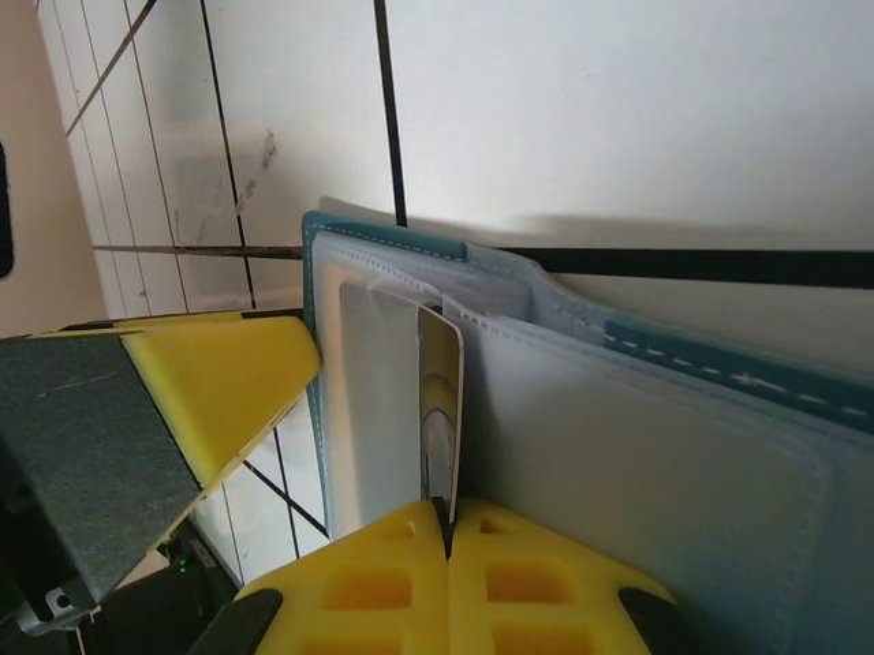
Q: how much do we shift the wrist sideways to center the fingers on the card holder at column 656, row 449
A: 1.0 inches right.
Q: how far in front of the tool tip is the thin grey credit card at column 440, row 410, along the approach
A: ~0.5 inches.
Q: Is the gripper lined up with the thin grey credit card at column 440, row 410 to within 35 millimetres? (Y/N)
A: Y.
